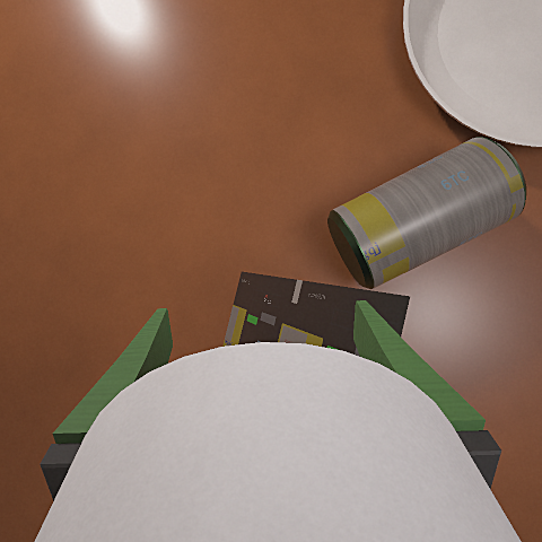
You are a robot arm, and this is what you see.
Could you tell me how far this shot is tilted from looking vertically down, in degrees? 5
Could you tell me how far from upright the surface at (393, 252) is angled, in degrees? 61
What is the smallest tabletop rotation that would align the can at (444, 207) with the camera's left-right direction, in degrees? 27
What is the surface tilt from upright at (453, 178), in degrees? 72
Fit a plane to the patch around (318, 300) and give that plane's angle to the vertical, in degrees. 29
